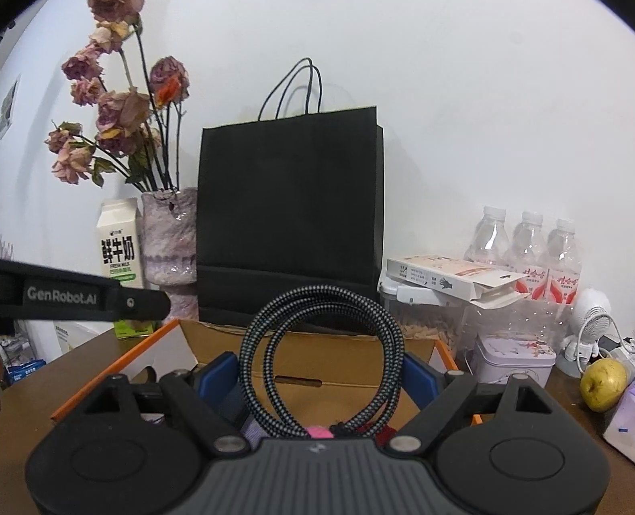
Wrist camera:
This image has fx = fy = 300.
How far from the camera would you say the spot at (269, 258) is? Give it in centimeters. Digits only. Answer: 37.2
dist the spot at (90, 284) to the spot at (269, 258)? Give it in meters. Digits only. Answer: 0.289
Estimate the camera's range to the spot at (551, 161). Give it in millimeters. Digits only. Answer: 329
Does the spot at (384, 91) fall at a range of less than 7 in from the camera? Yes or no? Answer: no
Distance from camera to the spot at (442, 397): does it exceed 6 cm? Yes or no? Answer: yes
